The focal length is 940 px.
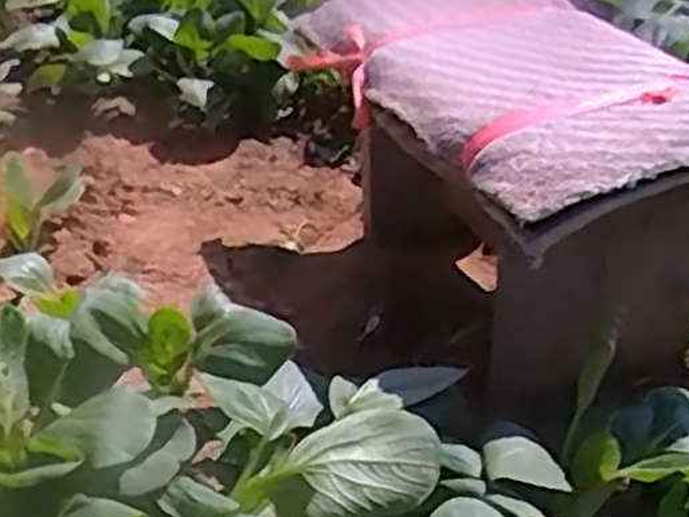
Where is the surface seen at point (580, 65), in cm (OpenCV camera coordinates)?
(15.3, -12.5, 62.8)

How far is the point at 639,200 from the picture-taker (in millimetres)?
501

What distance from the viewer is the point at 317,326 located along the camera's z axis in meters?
0.697

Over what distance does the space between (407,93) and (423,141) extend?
5.5 cm

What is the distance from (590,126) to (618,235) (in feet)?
0.205

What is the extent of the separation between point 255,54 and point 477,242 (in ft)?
1.040

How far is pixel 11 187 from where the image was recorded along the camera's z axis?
2.321 feet

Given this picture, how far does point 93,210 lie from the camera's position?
2.570 feet

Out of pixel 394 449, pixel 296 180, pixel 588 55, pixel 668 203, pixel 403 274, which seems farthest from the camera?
pixel 296 180

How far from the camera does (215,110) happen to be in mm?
923

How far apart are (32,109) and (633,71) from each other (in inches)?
24.78

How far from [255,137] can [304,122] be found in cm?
5.3

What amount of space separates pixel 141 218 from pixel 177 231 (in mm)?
39

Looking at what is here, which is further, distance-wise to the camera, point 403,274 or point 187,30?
point 187,30

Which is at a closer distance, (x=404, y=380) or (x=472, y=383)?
(x=404, y=380)

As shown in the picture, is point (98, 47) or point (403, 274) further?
point (98, 47)

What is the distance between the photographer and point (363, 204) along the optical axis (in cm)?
82.0

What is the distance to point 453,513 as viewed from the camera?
37.8 cm

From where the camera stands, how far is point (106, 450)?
1.449ft

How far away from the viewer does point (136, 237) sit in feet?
2.466

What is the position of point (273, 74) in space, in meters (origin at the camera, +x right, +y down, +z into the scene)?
(-0.071, -0.182, 0.938)

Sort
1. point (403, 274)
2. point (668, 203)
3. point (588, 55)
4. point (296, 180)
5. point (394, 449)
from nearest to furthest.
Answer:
point (394, 449) < point (668, 203) < point (588, 55) < point (403, 274) < point (296, 180)

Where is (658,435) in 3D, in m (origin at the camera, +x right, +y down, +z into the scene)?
(0.177, 0.100, 0.535)
